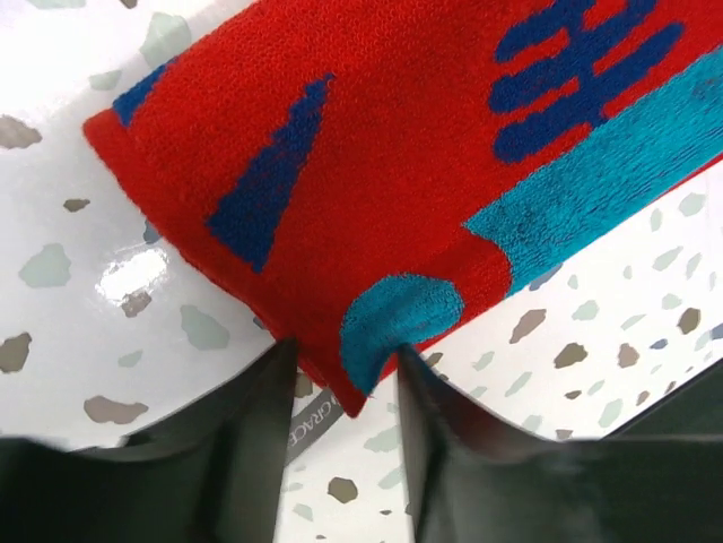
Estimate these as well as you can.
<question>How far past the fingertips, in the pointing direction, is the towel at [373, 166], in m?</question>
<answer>0.029 metres</answer>
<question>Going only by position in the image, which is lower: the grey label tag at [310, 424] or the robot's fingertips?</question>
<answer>the grey label tag at [310, 424]</answer>
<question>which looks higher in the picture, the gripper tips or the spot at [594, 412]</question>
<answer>the gripper tips</answer>
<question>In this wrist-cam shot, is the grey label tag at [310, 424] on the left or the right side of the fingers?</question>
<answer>left</answer>
